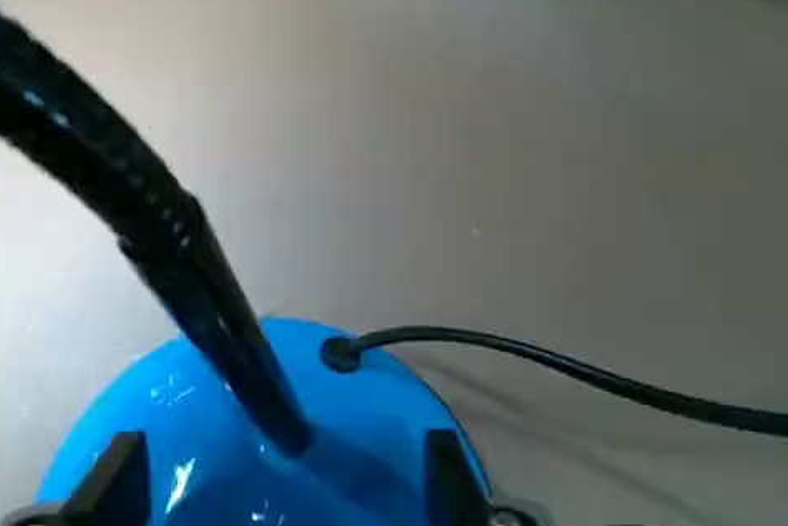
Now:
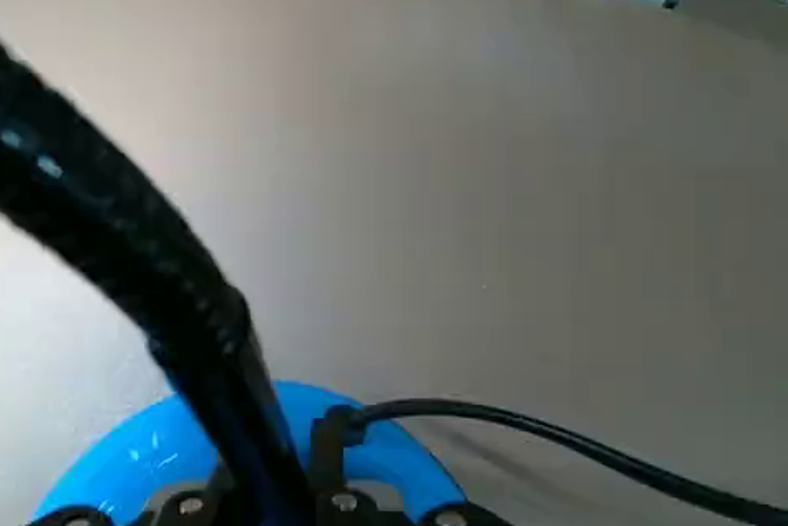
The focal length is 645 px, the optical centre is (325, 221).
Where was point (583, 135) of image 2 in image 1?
[573, 89]
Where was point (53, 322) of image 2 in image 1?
[73, 272]
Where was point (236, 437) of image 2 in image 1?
on the gripper
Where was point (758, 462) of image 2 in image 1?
[728, 387]
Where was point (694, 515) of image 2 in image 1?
[667, 434]
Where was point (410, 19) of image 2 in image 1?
out of view
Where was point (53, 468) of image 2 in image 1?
[77, 403]
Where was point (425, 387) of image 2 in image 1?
[420, 325]
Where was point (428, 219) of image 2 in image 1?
[424, 171]
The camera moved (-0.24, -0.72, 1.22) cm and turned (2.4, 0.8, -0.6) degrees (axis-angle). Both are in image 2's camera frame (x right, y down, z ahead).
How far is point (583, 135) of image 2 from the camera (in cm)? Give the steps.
Match in image 1: (573, 89)
Lens distortion: small
Without the rotation = (573, 89) rotated by (-2.4, -0.8, 0.6) degrees = (562, 120)
Shift in x = 562 - 583 = -21 px
Pixels from centre = 562 - 325 = 237 px
Depth = (focal length · move right - pixels from centre · move ahead) / shift = (645 · (-0.24) - 237 · 1.22) / (-21) = (-154.8 - 289.14) / (-21) = -443.94 / (-21) = 21.1 cm
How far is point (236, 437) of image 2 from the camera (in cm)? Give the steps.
Match in image 1: it moves with the camera, so can't triangulate
Estimated depth ≈ 8.7 cm
